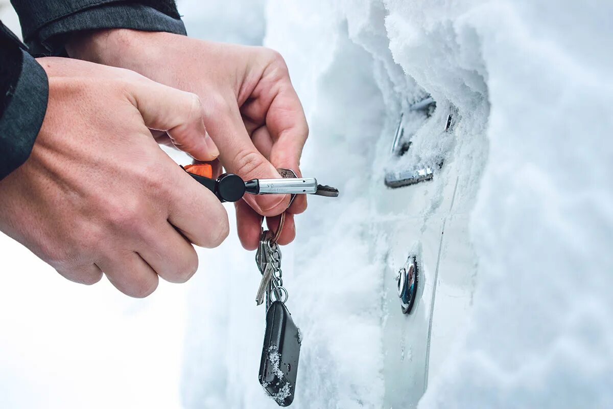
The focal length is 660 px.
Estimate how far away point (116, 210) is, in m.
0.322
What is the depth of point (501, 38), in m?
0.277
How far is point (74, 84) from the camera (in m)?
0.322
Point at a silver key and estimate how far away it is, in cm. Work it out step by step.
Location: (264, 283)
Edges: (258, 304), (270, 264)
Span in pixels = √((270 − 258)² + (304 − 264)²) = 42 px
Actual span ≈ 2.4 cm
Depth = focal length × actual span ÷ span in pixels = 660 × 2.4 ÷ 42 = 37.7 cm
